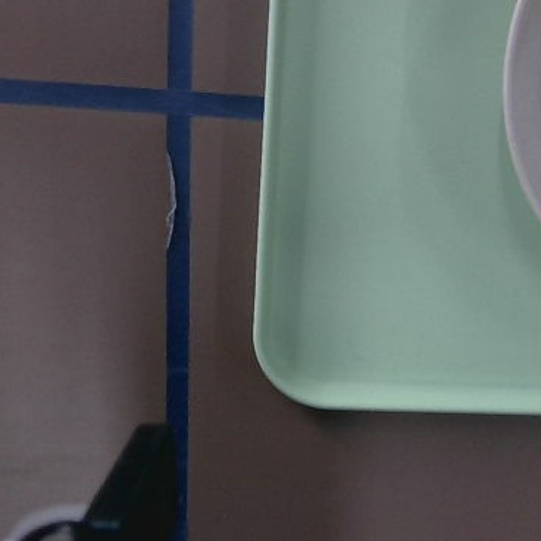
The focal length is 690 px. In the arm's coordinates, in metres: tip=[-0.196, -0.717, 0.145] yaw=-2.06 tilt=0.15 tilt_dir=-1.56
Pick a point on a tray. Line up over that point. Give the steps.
Tray: pixel (416, 290)
Where the gripper would land: (319, 319)
Gap right in the picture ≈ 0.044 m
Gap up in the picture ≈ 0.011 m
Picture right, in the arm's axes = (cos(yaw), sin(yaw)) = (cos(-2.06), sin(-2.06)) = (-0.470, -0.883)
Picture up, in the arm's axes = (-sin(yaw), cos(yaw)) = (0.883, -0.470)
Move = gap right × picture right + gap up × picture up = 0.044 × (-0.470, -0.883) + 0.011 × (0.883, -0.470) = (-0.011, -0.044) m
New position = tip + move = (-0.196, -0.717) + (-0.011, -0.044) = (-0.207, -0.761) m
Length of the move = √((-0.011)² + (-0.044)²) = 0.045 m
Lined up already (within 0.02 m)? 0.045 ≥ 0.02, so no
